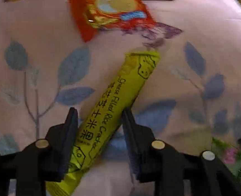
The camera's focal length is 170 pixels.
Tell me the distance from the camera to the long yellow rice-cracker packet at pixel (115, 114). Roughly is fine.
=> 5 inches
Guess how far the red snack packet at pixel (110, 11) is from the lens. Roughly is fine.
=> 6 inches
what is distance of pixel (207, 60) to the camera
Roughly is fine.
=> 7 inches
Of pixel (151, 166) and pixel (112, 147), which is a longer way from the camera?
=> Pixel (112, 147)
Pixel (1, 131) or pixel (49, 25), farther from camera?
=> Pixel (49, 25)
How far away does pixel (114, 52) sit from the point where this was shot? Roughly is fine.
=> 6 inches
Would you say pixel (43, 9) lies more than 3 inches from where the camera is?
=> Yes
